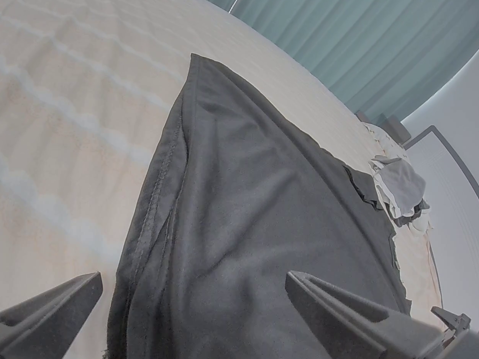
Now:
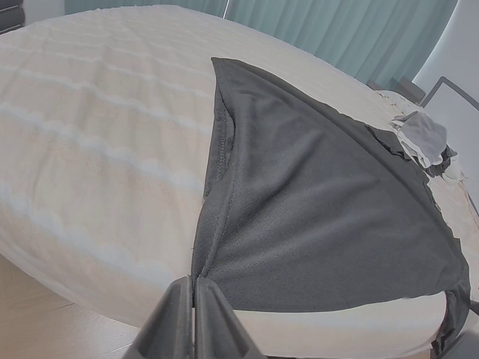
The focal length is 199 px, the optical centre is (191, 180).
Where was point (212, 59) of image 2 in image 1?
[192, 56]
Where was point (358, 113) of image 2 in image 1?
[340, 148]
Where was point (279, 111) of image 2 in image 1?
[249, 137]
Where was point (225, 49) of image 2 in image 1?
[213, 47]
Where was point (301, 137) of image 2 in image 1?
[263, 181]
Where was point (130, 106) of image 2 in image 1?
[55, 108]
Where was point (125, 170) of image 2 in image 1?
[14, 207]
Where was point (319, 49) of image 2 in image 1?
[317, 67]
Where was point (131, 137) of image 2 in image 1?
[36, 158]
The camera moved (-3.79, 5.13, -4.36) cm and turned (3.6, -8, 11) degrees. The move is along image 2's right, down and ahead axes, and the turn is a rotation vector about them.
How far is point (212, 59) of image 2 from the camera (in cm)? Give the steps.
In image 1: (192, 56)
Lens distortion: too large to triangulate
Depth by eye ~ 36.9 cm
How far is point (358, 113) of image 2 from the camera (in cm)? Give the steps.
In image 1: (340, 148)
Lens distortion: too large to triangulate
Depth by eye ~ 44.5 cm
